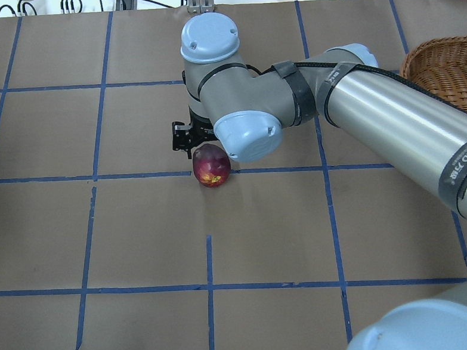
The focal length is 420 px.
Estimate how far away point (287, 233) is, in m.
0.824
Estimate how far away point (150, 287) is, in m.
0.794
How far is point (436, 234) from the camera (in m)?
0.802
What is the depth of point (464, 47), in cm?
91.1
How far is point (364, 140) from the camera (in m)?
0.445
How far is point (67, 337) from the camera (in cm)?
76.0
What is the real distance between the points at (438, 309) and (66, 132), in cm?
86.1
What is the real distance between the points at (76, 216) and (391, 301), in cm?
63.0
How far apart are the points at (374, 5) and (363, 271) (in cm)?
67.6
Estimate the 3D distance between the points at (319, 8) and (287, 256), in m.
0.643
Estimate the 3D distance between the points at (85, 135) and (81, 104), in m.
0.088
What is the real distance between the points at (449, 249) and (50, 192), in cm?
80.5
